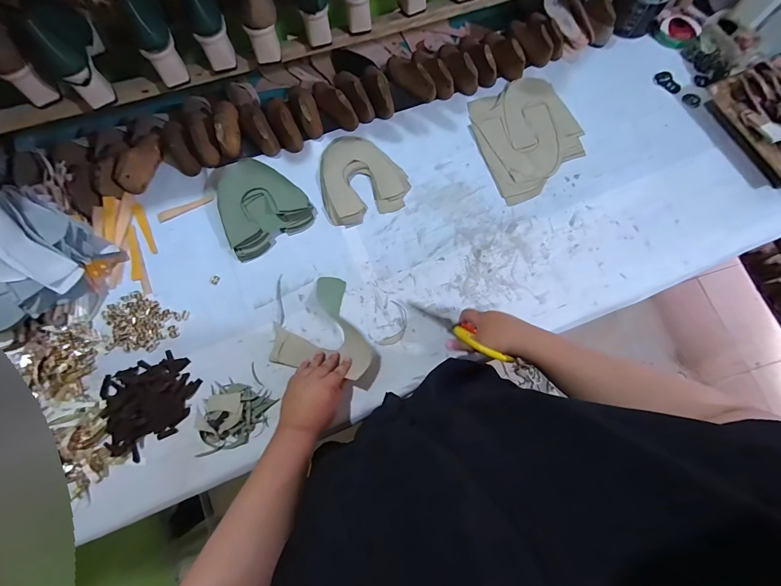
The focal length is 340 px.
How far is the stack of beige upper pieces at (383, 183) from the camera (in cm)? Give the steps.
Endpoints: (320, 183), (410, 184)
Actual span: about 18.6 cm
Span in pixels = sqrt((410 - 320)^2 + (184 - 183)^2) = 90 px
Depth = focal length * actual span / span in pixels = 340 * 18.6 / 90 = 70.3 cm
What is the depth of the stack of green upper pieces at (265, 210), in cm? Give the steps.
Endpoints: (223, 167), (270, 247)
Actual span: about 18.6 cm
Span in pixels = sqrt((270 - 223)^2 + (247 - 167)^2) = 93 px
Depth = focal length * actual span / span in pixels = 340 * 18.6 / 93 = 68.0 cm
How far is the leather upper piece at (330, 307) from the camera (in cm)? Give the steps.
Endpoints: (279, 278), (367, 388)
Actual span: about 25.3 cm
Span in pixels = sqrt((367 - 279)^2 + (388 - 278)^2) = 141 px
Depth = focal length * actual span / span in pixels = 340 * 25.3 / 141 = 61.0 cm
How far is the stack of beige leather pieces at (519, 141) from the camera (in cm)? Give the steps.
Endpoints: (483, 97), (531, 198)
Actual span: about 24.1 cm
Span in pixels = sqrt((531 - 483)^2 + (198 - 97)^2) = 112 px
Depth = focal length * actual span / span in pixels = 340 * 24.1 / 112 = 73.2 cm
